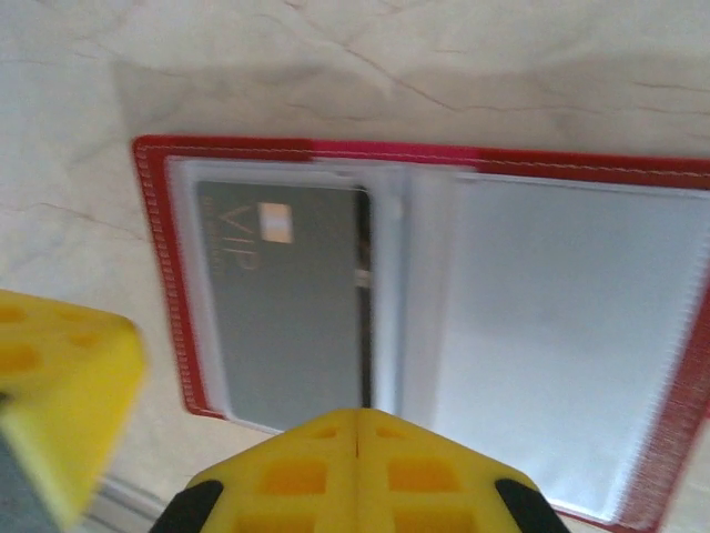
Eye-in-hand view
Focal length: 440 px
1. Pixel 231,108 nearer to the lens than pixel 668,160? Reply YES or NO.
NO
2. Say the depth of pixel 155,161.
13.6 cm
3. Pixel 204,51 or pixel 27,204: which one is farther away from the camera?
pixel 27,204
4. Find the distance between pixel 426,87 and the camera.
10.1 cm
5. how far away is pixel 231,108 from pixel 334,241
4.8 cm
6. does pixel 334,241 exceed 7 cm in distance from the camera
Reply YES or NO.
YES
